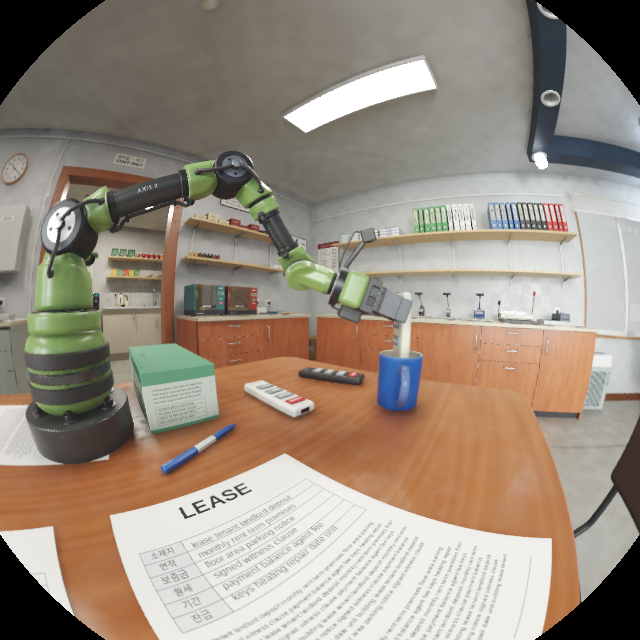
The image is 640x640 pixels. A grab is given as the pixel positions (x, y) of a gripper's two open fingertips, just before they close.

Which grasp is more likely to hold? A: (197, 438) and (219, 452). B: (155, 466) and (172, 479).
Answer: A

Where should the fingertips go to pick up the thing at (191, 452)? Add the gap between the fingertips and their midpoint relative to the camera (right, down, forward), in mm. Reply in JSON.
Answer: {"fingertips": [[187, 441], [216, 457]], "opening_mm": 56, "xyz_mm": [-145, 157, 227]}

